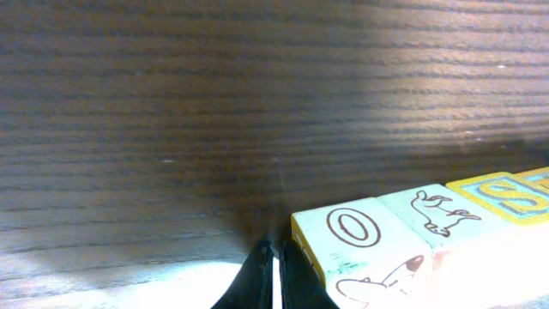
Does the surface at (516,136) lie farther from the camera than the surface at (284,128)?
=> yes
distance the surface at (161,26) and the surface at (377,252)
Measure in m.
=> 0.081
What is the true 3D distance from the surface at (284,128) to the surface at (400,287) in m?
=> 0.057
